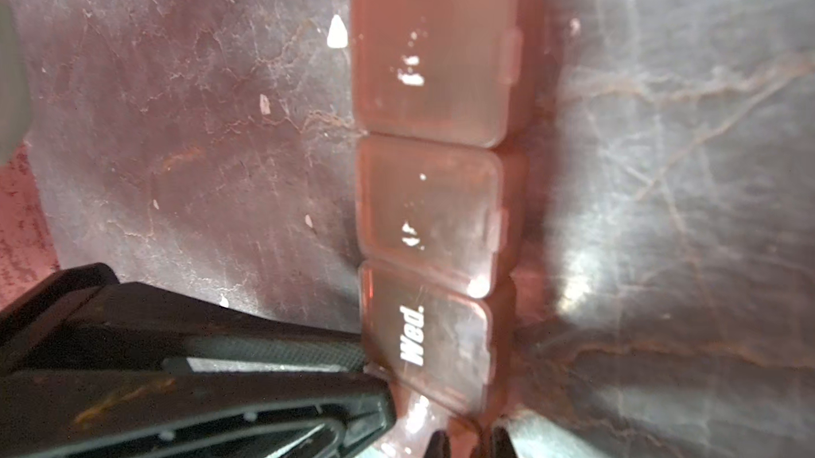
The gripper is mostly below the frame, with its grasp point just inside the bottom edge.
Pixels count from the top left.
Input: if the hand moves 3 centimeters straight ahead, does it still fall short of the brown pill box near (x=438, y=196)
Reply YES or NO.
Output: NO
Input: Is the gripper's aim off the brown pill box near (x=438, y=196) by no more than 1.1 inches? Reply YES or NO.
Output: NO
